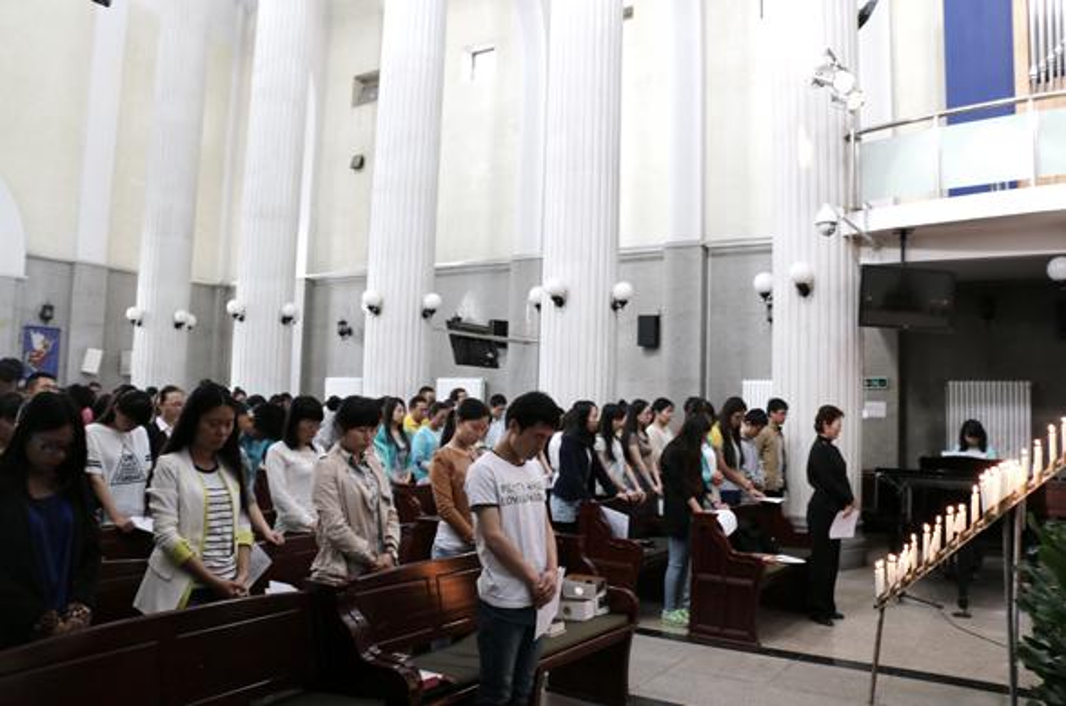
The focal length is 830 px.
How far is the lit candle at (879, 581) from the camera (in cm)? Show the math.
Opposite edges: (879, 559), (880, 597)
Physical span ≈ 20.5 cm
Apparent span = √((880 - 879)² + (597 - 559)²) = 38 px
Distance from the camera = focal length × physical span / apparent span = 830 × 20.5 / 38 = 447.8 cm
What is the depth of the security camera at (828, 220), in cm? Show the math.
Opposite edges: (826, 203), (826, 237)
Physical span ≈ 36.4 cm
Apparent span = 237 - 203 = 34 px
Distance from the camera = focal length × physical span / apparent span = 830 × 36.4 / 34 = 888.6 cm
